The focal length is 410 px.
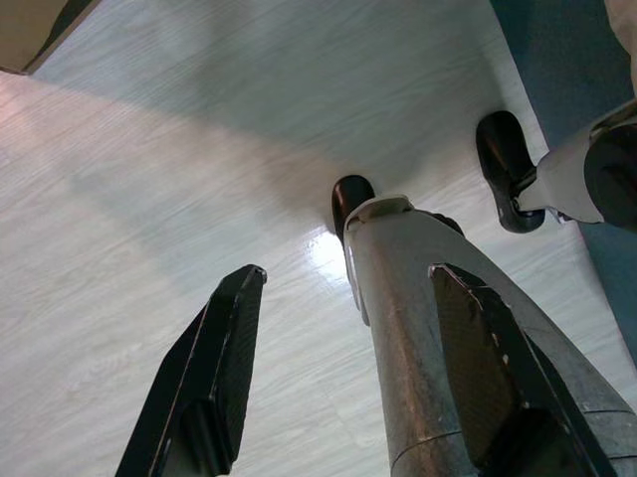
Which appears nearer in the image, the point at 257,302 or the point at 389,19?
the point at 257,302

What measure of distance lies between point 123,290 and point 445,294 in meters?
0.65

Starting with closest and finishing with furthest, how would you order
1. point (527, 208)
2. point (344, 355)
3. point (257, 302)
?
point (257, 302), point (527, 208), point (344, 355)

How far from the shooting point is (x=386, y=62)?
582 mm

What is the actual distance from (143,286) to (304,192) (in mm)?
298

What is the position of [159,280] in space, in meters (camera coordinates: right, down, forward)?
(-0.257, 0.070, 0.647)

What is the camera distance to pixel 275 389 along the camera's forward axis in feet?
2.25

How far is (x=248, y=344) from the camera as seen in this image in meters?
0.09

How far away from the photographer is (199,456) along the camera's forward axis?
0.07 m

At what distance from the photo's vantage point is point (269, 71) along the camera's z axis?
0.59m

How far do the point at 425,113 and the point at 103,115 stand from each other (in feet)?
1.55

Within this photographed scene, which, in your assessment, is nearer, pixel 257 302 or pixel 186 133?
pixel 257 302

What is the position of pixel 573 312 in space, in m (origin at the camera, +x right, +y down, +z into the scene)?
(0.413, 0.124, 0.661)

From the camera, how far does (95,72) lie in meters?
0.59

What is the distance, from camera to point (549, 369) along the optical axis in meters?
0.07

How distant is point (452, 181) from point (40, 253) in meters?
0.66

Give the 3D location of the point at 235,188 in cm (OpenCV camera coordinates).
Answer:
(-13.0, -7.4, 61.7)

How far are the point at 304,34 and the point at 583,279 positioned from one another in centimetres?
58.1

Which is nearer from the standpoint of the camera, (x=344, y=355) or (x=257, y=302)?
(x=257, y=302)

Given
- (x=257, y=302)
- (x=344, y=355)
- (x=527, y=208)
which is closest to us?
(x=257, y=302)

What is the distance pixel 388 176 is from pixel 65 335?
1.921 ft

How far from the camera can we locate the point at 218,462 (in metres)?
0.08

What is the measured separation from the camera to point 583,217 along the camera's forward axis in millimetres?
385
